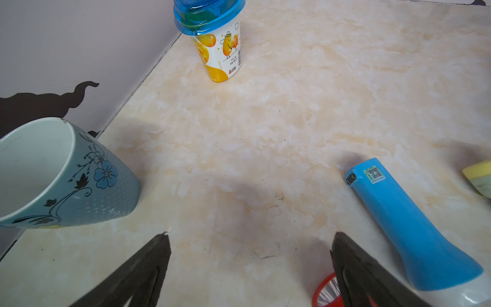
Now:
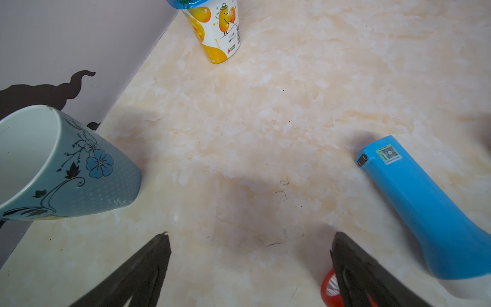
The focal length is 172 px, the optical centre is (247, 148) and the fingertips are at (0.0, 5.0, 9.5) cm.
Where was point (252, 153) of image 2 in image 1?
[249, 169]
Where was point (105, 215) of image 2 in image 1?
[102, 225]
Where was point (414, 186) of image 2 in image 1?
[396, 204]
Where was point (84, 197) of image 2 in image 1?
[88, 207]
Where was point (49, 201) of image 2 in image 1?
[57, 210]
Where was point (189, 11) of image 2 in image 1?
[197, 37]
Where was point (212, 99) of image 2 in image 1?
[213, 116]
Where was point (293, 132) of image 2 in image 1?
[288, 151]
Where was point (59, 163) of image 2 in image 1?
[71, 174]
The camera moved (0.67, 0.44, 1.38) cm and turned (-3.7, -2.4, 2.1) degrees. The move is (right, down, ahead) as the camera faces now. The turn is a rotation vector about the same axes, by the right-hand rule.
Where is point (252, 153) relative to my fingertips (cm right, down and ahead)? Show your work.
Match in image 1: (249, 169)
Lens distortion: small
With the camera's turn undone = (249, 169) rotated by (3.7, 2.4, -2.1) degrees = (257, 158)
Disparity in x = 257 - 252 = 5 px, too small to triangulate
Estimated depth ~ 20.8 cm
Right of the camera = (x - centre x) * depth / focal length = (252 - 247) * 20.8 / 172 = 0.6 cm
Down from the camera = (y - centre y) * depth / focal length = (153 - 148) * 20.8 / 172 = 0.6 cm
Offset = (right, down, depth) - fingertips = (0.6, 0.6, 20.8) - (0.0, 5.0, 9.5) = (0.6, -4.4, 11.3) cm
Between the fingers? no
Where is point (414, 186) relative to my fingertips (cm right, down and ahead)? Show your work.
Match in image 1: (396, 204)
Lens distortion: small
With the camera's turn undone = (396, 204) rotated by (3.7, 2.4, -2.1) degrees = (408, 188)
Disparity in x = 408 - 414 = -6 px, too small to triangulate
Estimated depth ~ 14.5 cm
Right of the camera ~ 14.2 cm
Down from the camera ~ 3.0 cm
Offset = (right, down, depth) - fingertips = (14.2, 3.0, 14.5) - (0.0, 5.0, 9.5) = (14.2, -2.0, 5.0) cm
Between the fingers? no
